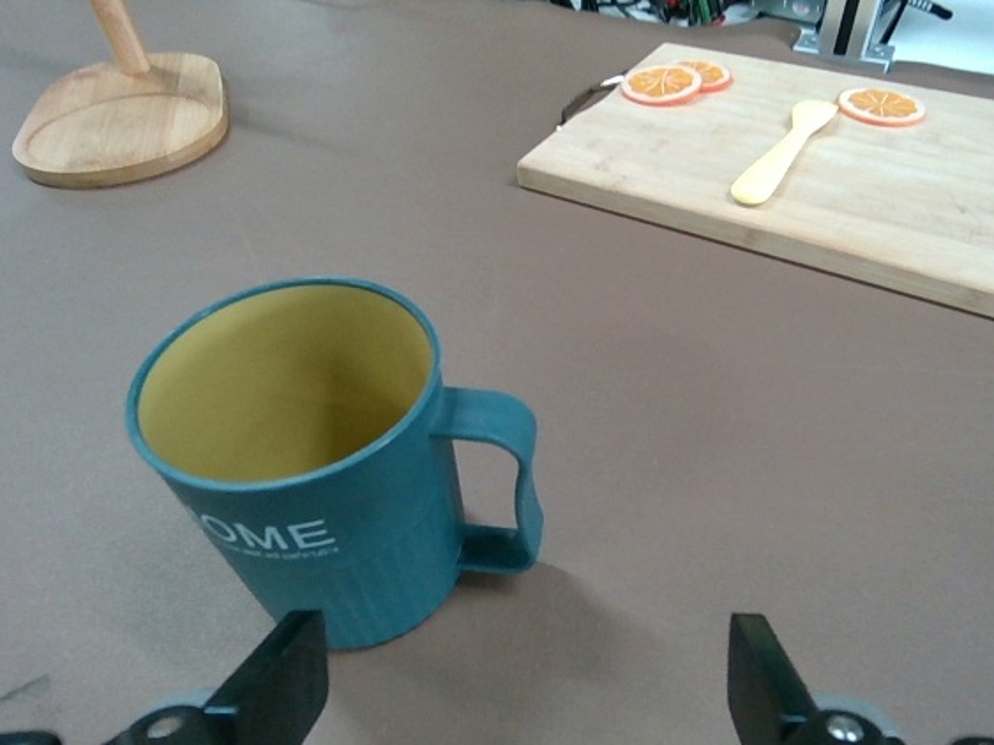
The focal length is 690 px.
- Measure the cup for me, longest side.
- 117 millimetres end to end.
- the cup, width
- Around 78 millimetres, I'd say.
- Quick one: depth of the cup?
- The camera is 246 millimetres from the cup.
